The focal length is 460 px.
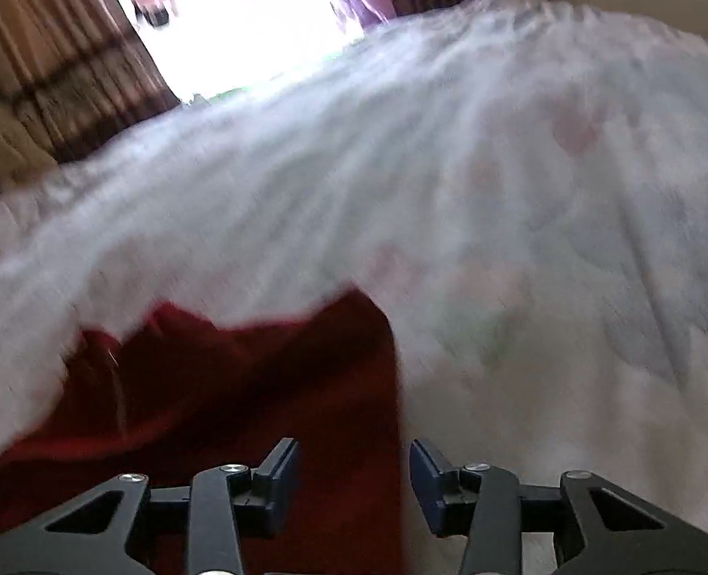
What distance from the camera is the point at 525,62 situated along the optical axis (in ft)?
1.95

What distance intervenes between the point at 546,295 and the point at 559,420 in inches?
3.12

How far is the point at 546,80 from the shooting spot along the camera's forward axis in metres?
0.51

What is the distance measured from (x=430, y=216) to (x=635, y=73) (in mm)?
377

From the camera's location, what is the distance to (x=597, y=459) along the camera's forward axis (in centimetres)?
16.6

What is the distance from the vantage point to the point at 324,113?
67.9 cm

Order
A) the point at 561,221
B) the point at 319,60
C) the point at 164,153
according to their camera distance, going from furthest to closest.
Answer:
the point at 319,60 > the point at 164,153 > the point at 561,221

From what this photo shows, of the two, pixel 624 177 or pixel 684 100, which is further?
pixel 684 100

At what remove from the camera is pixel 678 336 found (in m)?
0.20

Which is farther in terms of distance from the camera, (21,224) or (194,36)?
(194,36)

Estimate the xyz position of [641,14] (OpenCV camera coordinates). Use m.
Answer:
(0.890, -0.891, 1.053)

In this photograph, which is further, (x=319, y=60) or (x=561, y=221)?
(x=319, y=60)

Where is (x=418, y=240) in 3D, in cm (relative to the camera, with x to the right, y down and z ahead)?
(4.7, -3.5, 33.5)

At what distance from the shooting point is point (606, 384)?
0.19m

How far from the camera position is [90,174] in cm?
104.9

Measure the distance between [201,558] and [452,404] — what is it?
170 mm

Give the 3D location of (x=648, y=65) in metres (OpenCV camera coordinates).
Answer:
(0.382, -0.303, 0.465)

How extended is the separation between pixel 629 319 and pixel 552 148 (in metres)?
0.21

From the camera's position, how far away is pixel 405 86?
0.66 m

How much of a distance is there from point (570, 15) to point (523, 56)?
0.33 meters

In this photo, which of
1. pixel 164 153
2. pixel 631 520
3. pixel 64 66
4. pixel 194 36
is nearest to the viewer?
pixel 631 520

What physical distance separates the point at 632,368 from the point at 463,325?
9.4 centimetres

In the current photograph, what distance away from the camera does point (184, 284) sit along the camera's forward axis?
1.371ft
